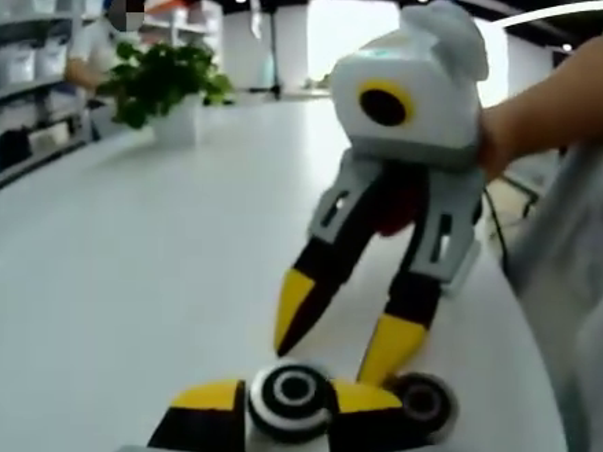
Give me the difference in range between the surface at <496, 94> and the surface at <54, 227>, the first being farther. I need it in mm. Roughly 3642 millimeters.
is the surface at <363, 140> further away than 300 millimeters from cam no
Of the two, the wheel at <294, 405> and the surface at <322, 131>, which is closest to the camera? The wheel at <294, 405> is the nearer one.
